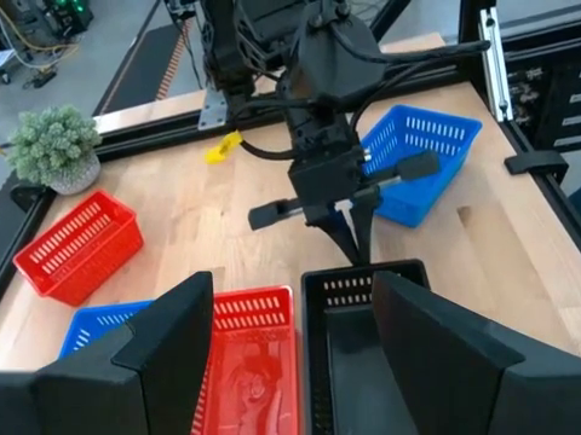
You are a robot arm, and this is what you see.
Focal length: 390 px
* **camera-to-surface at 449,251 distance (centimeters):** 43
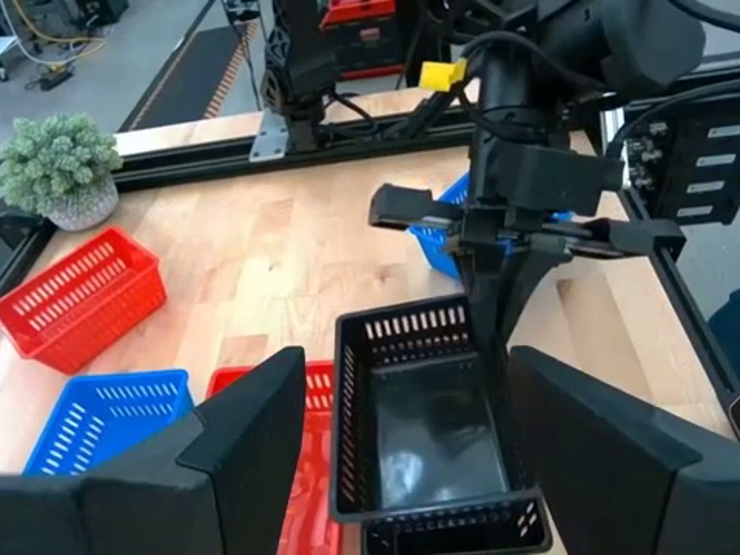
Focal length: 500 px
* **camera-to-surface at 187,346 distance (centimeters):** 50
